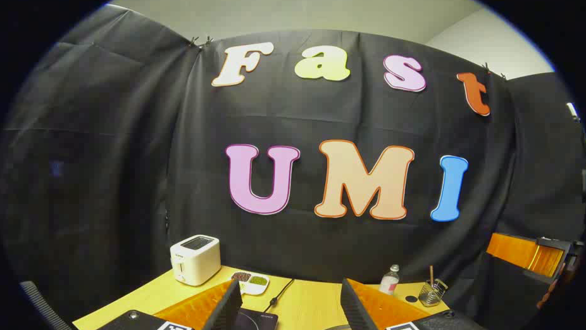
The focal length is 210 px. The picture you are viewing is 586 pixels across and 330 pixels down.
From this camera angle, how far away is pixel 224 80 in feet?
2.74

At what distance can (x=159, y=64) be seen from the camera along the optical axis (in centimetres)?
71.1

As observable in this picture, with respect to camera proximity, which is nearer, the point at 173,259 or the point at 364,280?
the point at 173,259

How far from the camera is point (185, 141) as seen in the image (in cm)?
86.2

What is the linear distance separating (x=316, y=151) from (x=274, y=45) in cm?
62.0

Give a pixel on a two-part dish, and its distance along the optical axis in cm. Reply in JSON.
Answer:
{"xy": [250, 283], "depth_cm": 63.1}

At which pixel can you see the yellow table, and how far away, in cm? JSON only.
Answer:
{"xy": [307, 310], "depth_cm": 50.0}

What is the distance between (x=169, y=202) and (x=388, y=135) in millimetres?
1011

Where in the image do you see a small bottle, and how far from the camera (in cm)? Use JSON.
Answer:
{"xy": [390, 279], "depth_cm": 50.5}

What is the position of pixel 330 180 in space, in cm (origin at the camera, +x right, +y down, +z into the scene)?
(12.6, 6.0, 68.0)

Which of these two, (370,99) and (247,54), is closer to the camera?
(370,99)

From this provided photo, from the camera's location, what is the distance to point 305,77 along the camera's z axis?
74.2cm

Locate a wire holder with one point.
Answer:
(432,289)

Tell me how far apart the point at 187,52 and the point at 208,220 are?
1.03 meters

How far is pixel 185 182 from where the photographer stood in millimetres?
840

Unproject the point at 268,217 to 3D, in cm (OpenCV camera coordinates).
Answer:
(-9.6, 22.5, 74.0)

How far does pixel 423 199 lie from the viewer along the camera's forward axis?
2.081ft

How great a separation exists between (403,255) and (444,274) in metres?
0.30

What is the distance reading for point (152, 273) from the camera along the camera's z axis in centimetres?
71.7

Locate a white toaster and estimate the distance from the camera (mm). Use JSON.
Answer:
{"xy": [194, 259], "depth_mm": 562}

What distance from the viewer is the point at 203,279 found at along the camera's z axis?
0.58 meters
